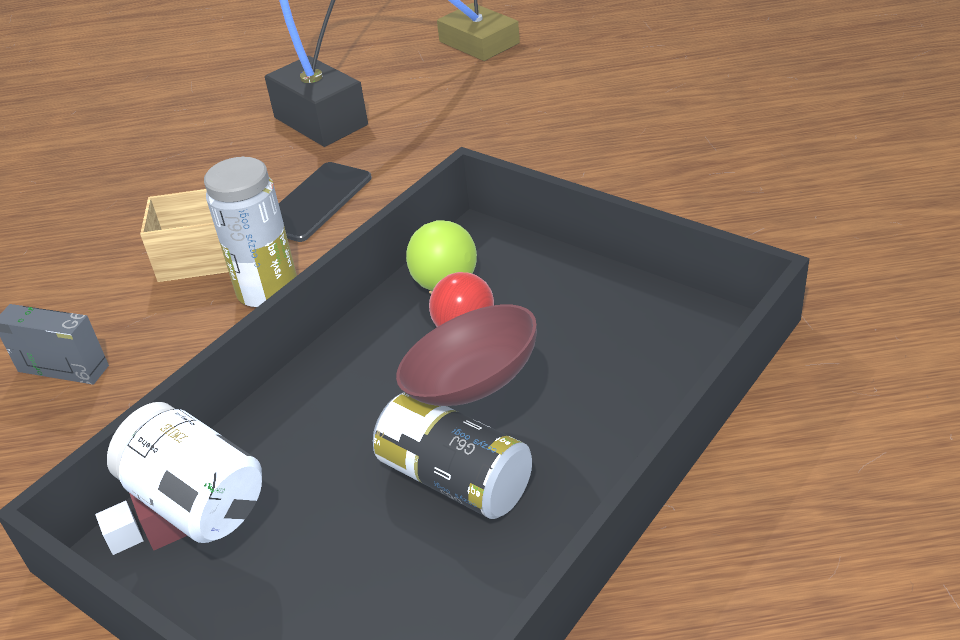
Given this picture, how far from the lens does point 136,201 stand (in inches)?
50.61

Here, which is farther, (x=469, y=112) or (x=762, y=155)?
(x=469, y=112)

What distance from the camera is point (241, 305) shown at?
1.12 meters

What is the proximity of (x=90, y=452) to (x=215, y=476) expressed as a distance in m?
0.14

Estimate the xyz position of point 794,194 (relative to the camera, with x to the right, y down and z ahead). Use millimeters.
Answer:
(346, -138, 1178)

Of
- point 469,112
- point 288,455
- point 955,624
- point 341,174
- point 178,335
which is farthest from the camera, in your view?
point 469,112

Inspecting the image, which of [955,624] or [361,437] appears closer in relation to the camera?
[955,624]

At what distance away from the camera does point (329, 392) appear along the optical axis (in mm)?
1001

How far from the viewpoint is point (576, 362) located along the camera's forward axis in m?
1.00

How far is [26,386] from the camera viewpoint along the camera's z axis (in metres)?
1.05

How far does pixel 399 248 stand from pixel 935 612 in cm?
61.3

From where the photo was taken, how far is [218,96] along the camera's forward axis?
1468 mm

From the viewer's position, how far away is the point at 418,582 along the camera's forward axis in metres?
0.83

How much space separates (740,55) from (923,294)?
1.693 ft

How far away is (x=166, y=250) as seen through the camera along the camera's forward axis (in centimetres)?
113.5

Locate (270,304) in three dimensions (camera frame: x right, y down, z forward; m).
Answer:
(-0.194, -0.014, 0.993)

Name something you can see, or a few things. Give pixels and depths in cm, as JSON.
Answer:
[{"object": "bin", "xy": [181, 243], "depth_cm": 113.1}, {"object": "phone", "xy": [320, 198], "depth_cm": 124.0}]

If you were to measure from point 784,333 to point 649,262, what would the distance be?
16.1 cm
